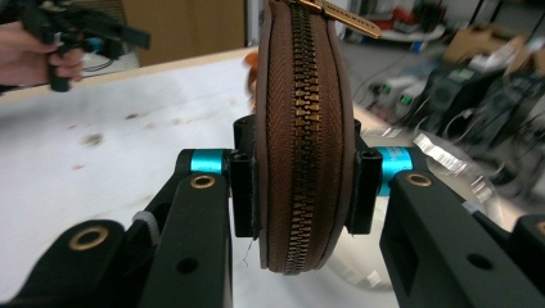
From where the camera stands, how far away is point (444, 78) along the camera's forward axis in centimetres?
130.0

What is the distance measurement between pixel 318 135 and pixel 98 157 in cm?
36.0

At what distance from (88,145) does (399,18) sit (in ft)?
9.87

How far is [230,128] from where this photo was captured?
414mm

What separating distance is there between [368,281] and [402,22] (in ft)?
9.92

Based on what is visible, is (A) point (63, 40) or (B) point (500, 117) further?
(B) point (500, 117)

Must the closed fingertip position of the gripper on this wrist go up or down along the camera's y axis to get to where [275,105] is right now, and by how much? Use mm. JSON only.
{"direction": "up", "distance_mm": 21}

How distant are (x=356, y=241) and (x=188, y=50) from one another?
1.62 m

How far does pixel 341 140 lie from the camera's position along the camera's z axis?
86mm

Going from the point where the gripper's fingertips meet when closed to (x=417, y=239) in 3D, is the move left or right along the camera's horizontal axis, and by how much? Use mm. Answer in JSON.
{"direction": "right", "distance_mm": 25}

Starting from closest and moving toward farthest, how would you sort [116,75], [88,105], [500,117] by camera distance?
[88,105] < [116,75] < [500,117]

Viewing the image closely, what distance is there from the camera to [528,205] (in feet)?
3.75

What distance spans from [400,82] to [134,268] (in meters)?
1.83

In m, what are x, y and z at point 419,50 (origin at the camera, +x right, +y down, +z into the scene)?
(1.420, -0.993, 2.672)

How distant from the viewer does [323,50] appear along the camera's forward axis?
9.2 centimetres

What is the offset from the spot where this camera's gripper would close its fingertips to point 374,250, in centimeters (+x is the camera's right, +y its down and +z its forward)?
(8.7, 8.4, 14.7)

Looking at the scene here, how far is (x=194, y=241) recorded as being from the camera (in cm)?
5.6

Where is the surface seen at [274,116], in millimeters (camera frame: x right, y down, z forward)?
(1, -11, 85)

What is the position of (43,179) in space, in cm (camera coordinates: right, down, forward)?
(-26.6, 3.0, 32.2)

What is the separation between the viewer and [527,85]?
1267 millimetres

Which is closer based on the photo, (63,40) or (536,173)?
(63,40)

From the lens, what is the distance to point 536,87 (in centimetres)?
126.9

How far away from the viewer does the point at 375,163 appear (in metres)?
0.09

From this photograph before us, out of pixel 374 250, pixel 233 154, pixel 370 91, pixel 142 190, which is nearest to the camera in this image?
pixel 233 154

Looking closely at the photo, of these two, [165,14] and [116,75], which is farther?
[165,14]

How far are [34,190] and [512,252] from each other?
403mm

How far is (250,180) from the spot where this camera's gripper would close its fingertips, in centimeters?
2.8
